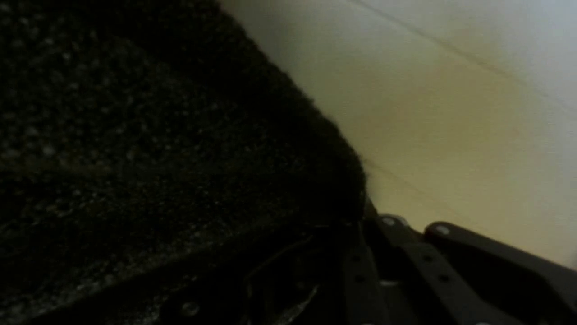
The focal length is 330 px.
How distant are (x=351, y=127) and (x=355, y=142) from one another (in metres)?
0.010

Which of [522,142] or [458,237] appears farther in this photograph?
[522,142]

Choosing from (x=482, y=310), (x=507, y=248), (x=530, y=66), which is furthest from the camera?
(x=530, y=66)

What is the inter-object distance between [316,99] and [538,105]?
0.445ft

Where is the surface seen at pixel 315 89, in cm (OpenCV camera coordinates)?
(1.7, -5.0, 22.3)

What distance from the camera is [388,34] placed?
0.710 feet

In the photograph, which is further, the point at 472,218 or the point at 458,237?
the point at 472,218

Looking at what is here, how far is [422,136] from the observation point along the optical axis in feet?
0.698

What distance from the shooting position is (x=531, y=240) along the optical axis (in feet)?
0.658

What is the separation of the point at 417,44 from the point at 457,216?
0.369ft

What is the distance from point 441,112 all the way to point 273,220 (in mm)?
131

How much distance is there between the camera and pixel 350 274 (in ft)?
0.296

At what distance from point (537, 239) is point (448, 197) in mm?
56

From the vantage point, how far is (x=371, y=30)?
0.715ft

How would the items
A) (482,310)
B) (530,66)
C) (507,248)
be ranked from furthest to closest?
(530,66) → (507,248) → (482,310)

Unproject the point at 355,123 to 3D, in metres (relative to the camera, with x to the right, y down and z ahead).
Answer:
(0.043, -0.027, 0.219)

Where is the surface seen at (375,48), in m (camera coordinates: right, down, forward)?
(0.055, -0.076, 0.218)

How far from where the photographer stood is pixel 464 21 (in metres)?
0.208

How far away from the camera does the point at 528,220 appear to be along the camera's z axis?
20.1 centimetres

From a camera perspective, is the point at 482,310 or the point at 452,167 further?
the point at 452,167

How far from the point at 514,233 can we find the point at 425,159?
0.069 m

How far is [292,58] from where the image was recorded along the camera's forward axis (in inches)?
8.87

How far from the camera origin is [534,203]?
201 millimetres
